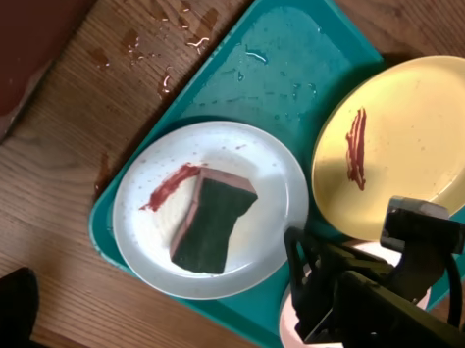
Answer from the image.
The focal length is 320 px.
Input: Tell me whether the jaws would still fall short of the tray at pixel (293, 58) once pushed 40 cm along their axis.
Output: no
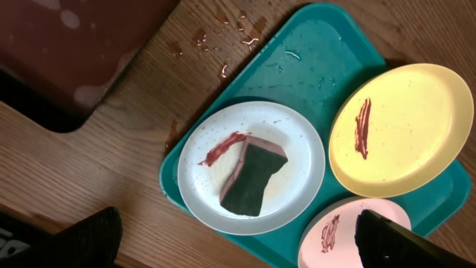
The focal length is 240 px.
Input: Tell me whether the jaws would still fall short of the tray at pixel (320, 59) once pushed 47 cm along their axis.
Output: no
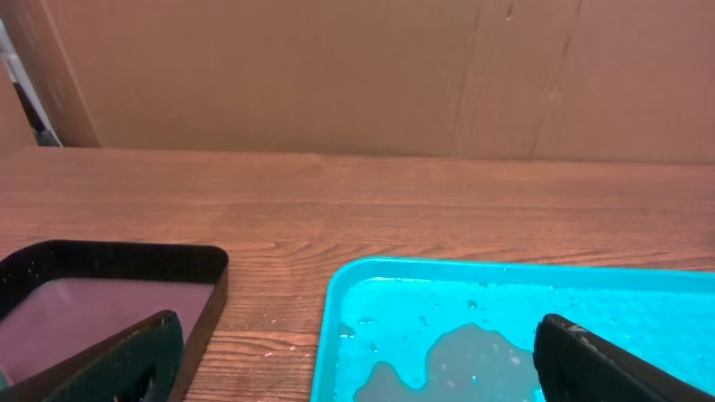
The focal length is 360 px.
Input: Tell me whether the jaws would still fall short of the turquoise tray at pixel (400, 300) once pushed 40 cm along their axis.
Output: no
